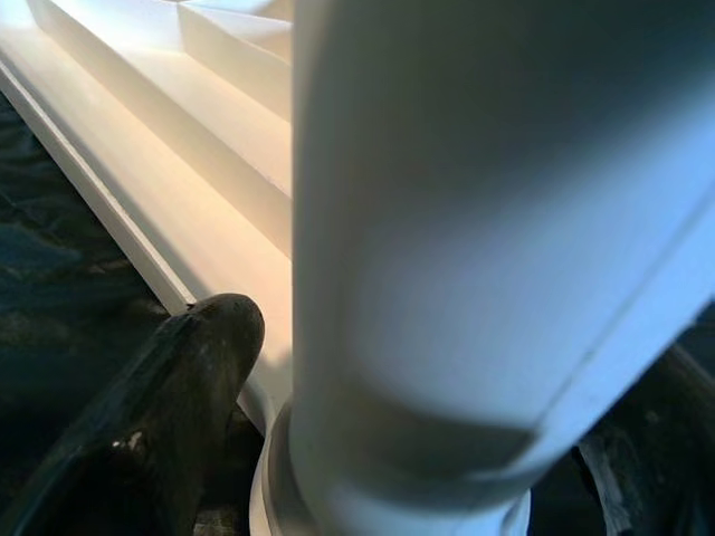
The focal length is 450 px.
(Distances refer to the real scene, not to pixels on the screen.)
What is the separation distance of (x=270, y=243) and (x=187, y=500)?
0.103 metres

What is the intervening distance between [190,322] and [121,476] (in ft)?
0.084

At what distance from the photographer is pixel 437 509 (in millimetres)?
64

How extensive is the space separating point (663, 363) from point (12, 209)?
220 mm

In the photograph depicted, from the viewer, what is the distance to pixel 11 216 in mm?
176

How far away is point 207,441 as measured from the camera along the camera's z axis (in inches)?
2.90

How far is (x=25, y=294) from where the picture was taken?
0.146 m

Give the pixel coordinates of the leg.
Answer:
(480, 225)

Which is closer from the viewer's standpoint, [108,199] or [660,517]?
[660,517]

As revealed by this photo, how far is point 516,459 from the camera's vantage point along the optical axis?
0.203 feet

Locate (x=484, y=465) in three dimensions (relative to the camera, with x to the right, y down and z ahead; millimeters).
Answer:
(17, 27, 60)

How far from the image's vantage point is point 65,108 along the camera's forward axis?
8.29 inches

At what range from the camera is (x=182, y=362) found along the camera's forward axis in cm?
6.7

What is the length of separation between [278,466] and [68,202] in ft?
0.539

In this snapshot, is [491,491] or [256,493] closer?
[491,491]

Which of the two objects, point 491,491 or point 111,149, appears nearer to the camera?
point 491,491

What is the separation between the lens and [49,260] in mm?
161

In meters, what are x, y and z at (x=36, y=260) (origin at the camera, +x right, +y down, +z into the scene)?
(-0.116, -0.001, 0.160)
